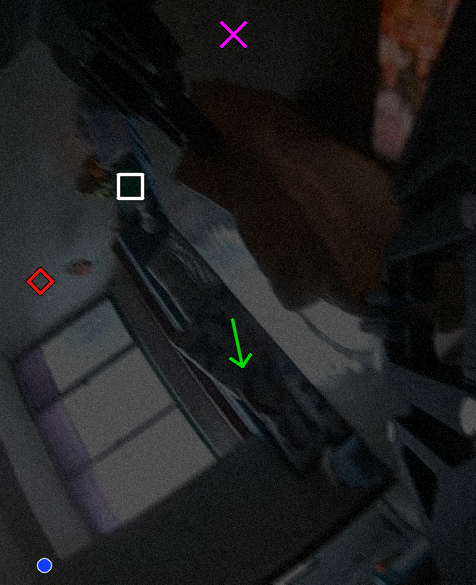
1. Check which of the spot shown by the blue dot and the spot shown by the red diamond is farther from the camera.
spot shown by the red diamond
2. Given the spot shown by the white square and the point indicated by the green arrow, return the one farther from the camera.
spot shown by the white square
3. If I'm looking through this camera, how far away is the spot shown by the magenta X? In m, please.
0.29
